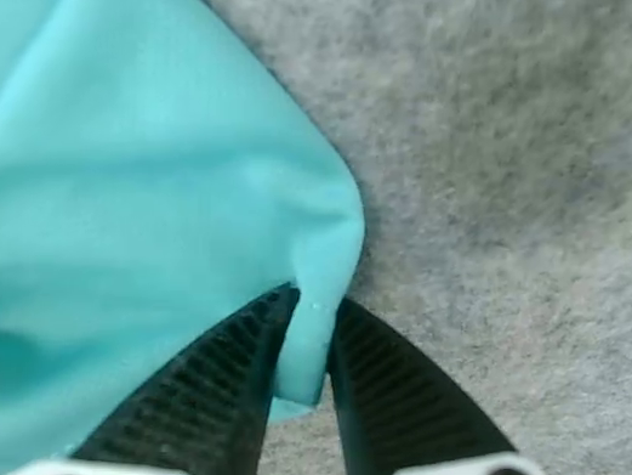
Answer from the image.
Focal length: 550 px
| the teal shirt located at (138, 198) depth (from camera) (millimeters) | 110 |
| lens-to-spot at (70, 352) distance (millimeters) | 129 |
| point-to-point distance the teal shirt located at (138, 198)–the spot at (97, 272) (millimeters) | 21 |
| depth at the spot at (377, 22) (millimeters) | 93 |
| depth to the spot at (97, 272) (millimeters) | 120 |
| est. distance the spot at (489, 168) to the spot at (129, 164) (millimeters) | 71 |
